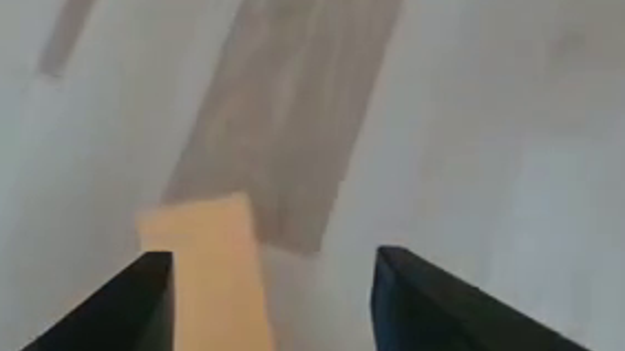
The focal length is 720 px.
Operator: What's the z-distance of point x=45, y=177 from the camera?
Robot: 21.5 centimeters
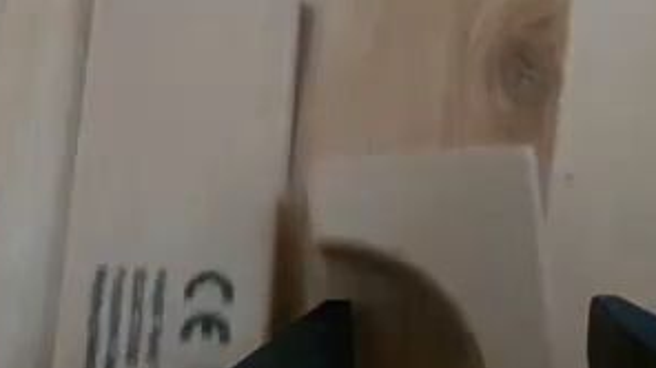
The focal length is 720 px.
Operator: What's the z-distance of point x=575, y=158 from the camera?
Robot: 12.1 centimeters
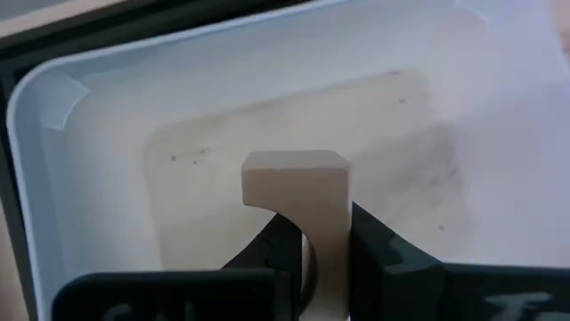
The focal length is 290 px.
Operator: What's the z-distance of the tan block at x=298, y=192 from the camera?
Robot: 8.2 centimeters
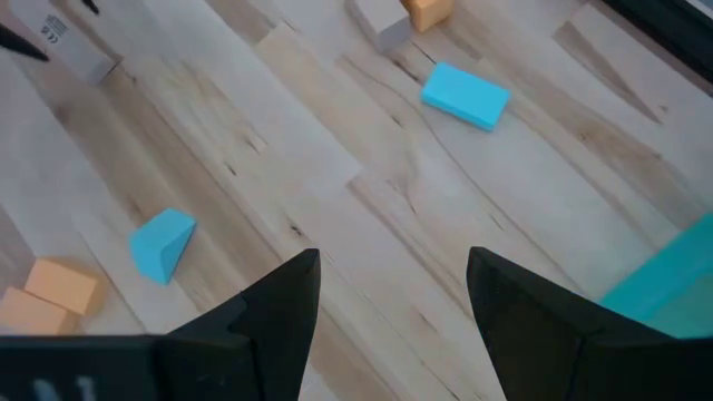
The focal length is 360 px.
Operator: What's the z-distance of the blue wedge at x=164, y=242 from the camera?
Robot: 27.8 centimeters
